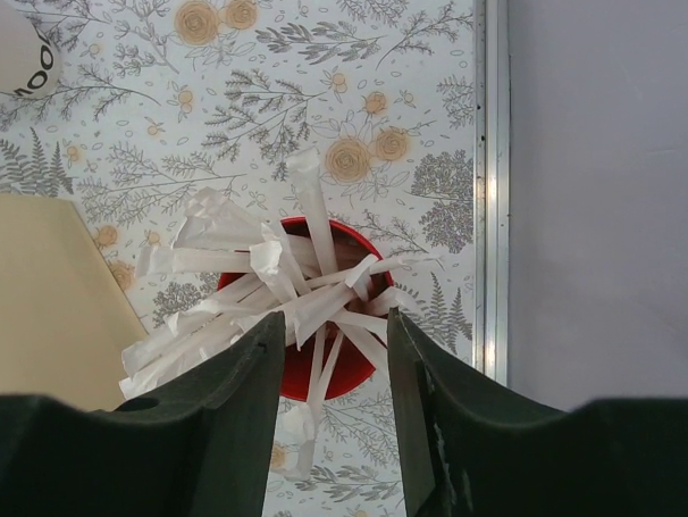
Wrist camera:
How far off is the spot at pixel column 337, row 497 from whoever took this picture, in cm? 42.0
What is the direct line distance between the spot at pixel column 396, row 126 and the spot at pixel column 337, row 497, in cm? 34.9
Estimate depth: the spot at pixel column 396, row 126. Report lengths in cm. 39.7
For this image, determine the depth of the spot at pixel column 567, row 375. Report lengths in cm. 32.9
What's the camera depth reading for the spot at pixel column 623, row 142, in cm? 25.4
